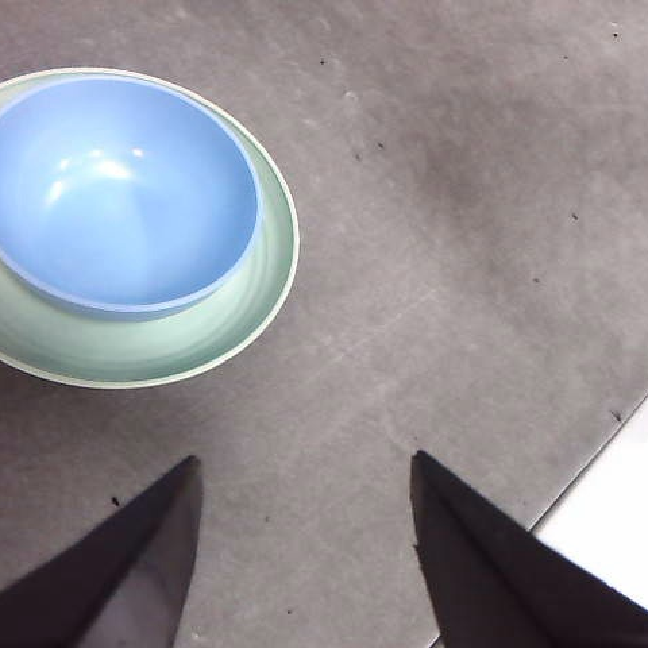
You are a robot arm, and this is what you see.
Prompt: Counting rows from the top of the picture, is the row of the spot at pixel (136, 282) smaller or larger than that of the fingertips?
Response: smaller

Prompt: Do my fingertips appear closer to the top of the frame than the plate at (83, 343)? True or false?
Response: false

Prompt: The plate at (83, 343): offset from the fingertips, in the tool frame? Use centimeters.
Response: 11.4 cm to the left, 4.6 cm down and 18.1 cm forward

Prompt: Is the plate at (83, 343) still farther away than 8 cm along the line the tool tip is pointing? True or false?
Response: true

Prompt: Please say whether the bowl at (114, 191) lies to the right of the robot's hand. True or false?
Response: false

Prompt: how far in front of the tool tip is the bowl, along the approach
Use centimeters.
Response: 25.3 cm

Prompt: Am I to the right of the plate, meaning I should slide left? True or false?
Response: true

